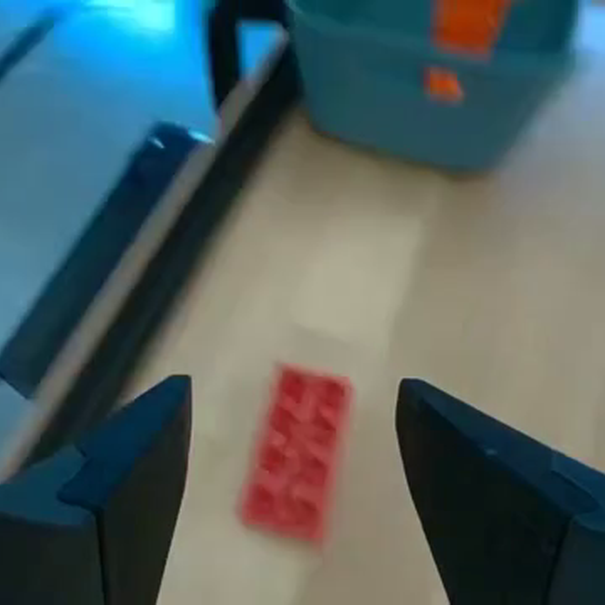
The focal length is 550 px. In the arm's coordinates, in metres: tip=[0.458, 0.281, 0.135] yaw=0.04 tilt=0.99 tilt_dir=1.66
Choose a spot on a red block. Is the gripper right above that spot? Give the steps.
Red block: pixel (296, 456)
Spot straight below the gripper: (298, 555)
Offset right in the picture ~ 0.001 m
Offset up in the picture ~ 0.032 m
Picture right, in the arm's axes = (cos(yaw), sin(yaw)) = (cos(0.04), sin(0.04)) = (0.999, 0.040)
Picture up, in the arm's axes = (-sin(yaw), cos(yaw)) = (-0.040, 0.999)
Move = offset right * picture right + offset up * picture up = 0.001 * (0.999, 0.040) + 0.032 * (-0.040, 0.999) = (0.000, 0.032) m
Goal = tip + move = (0.458, 0.281) + (0.000, 0.032) = (0.458, 0.313) m
Distance to move = sqrt(0.000**2 + 0.032**2) = 0.032 m
Lined up (within 0.02 m)? 0.032 >= 0.02, so no
